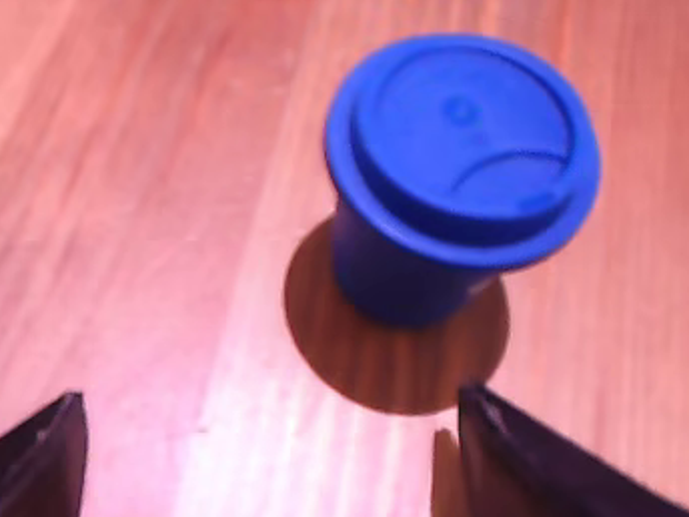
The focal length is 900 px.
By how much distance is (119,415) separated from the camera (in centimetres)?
13.5

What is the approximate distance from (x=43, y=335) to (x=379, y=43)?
0.280 ft

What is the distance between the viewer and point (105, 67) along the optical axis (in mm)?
162

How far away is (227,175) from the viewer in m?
0.157

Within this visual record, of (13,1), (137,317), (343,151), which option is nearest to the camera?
(343,151)

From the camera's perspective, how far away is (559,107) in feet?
0.416

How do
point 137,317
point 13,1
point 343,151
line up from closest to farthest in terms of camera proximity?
point 343,151
point 137,317
point 13,1

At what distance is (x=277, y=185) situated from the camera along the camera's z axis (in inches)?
6.21

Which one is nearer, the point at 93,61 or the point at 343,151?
the point at 343,151

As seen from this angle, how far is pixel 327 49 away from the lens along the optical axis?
17.3 cm

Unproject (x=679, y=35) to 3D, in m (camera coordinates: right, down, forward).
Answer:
(0.067, -0.045, 0.190)

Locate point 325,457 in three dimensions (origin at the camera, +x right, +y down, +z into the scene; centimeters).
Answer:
(-0.3, 3.0, 13.8)

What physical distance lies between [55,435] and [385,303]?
0.055 meters

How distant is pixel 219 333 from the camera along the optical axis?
14.4 cm

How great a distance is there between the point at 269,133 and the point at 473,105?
0.161ft

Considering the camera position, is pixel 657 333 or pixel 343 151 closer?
pixel 343 151

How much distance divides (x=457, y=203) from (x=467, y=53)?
2.6cm

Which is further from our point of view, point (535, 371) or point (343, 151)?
point (535, 371)

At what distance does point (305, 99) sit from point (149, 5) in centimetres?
3.6

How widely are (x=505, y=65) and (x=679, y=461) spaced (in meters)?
0.068

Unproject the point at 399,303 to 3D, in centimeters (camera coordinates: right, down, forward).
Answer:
(0.8, 0.7, 14.1)

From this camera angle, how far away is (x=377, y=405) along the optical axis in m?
0.144

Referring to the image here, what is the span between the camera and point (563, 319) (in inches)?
6.15
